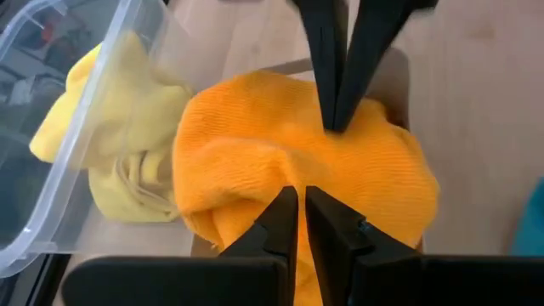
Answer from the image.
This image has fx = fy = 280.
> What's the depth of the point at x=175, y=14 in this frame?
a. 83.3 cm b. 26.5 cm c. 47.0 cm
c
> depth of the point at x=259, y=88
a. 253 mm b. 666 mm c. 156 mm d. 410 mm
c
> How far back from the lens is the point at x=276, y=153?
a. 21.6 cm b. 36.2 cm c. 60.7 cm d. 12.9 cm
d
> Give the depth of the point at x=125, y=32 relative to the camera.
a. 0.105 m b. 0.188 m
b
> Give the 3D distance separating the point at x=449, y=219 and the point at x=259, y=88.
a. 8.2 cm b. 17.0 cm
b
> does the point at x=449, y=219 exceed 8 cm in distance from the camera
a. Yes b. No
a
